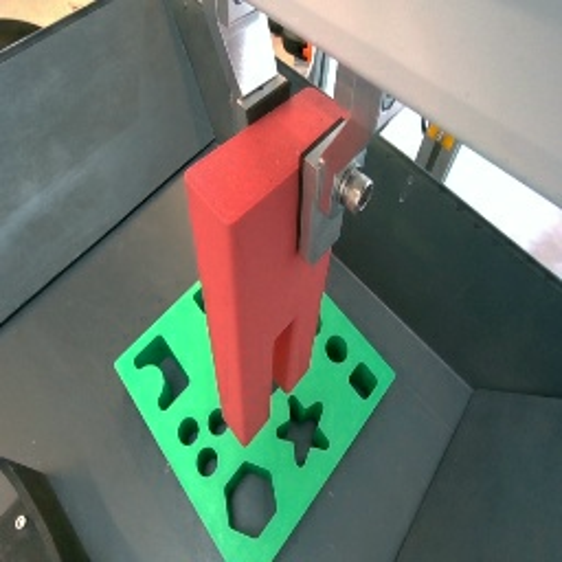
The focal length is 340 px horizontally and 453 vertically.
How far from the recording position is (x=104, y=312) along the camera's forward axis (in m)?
0.47

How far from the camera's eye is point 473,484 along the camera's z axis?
360mm

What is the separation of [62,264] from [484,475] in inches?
22.19

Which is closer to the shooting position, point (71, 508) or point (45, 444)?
point (71, 508)

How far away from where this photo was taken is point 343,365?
1.294 ft

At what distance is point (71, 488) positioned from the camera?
380 mm

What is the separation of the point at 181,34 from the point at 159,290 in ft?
1.06

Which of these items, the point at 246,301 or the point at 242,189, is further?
the point at 246,301

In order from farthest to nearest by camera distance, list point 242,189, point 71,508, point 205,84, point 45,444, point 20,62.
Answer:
point 205,84, point 20,62, point 45,444, point 71,508, point 242,189

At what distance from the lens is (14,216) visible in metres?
0.45

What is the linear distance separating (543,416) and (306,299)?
0.34 metres

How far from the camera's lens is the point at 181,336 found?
40.2 centimetres

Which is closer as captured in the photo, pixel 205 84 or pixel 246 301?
pixel 246 301

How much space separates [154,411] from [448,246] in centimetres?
35.8

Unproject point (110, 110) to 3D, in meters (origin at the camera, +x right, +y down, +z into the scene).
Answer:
(-0.245, -0.191, 0.509)

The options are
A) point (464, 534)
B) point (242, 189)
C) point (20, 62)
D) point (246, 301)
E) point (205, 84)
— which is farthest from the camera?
point (205, 84)

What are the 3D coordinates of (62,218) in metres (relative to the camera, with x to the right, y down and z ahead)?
(-0.299, -0.066, 0.480)

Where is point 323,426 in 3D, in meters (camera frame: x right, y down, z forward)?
(0.053, 0.117, 0.366)

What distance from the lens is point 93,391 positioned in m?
0.42

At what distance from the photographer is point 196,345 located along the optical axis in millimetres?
398

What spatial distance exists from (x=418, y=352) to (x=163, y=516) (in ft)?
1.14

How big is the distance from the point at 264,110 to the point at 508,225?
48.0 centimetres

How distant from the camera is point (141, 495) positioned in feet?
1.25
